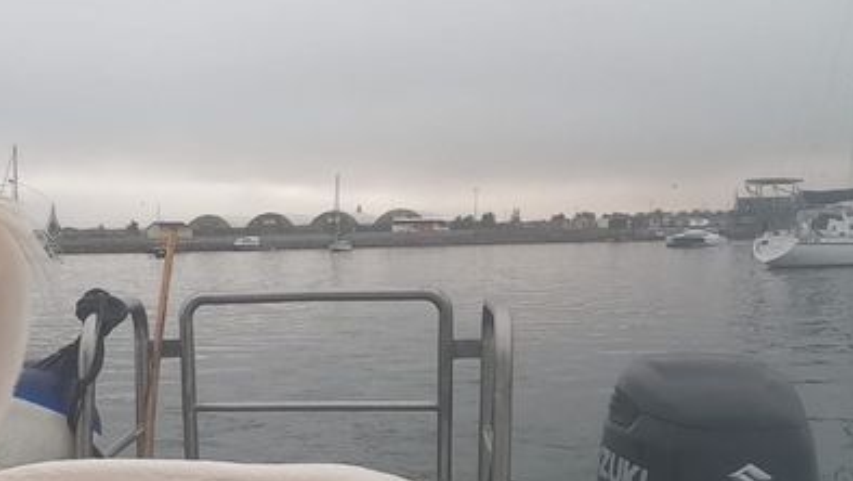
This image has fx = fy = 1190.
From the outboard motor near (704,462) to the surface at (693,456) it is 0.03 metres.
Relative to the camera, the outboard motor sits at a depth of 3.08 metres.
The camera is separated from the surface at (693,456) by 3.09 metres.
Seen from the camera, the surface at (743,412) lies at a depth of 3.09 metres.
